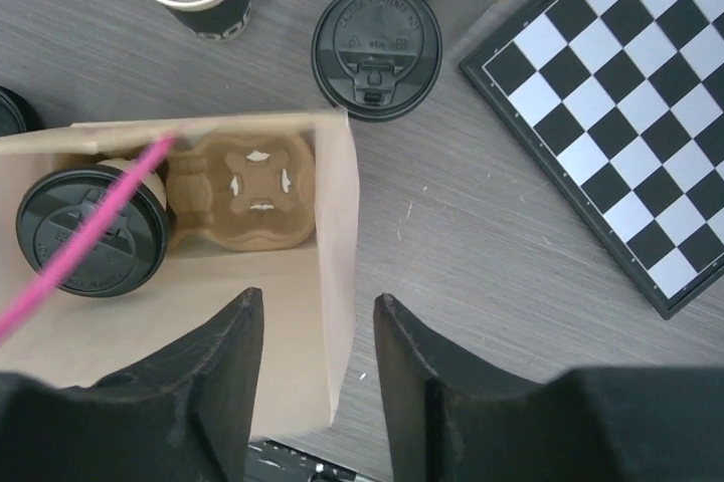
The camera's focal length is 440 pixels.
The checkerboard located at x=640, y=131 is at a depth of 39.6 cm.
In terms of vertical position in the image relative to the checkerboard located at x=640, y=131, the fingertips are further down.
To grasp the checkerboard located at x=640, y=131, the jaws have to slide right.
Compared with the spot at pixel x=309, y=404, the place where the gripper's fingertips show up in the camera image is higher.
